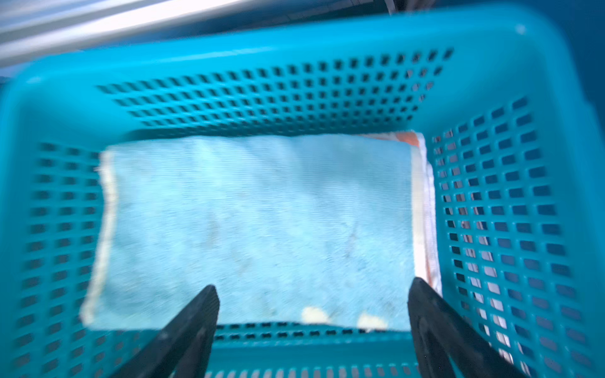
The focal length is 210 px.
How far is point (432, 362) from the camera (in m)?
0.078
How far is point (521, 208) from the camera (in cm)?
13.3
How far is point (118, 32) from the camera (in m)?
0.184
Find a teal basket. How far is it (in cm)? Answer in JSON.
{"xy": [467, 75], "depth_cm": 14.9}
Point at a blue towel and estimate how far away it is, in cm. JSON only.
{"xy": [276, 218], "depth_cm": 16.9}
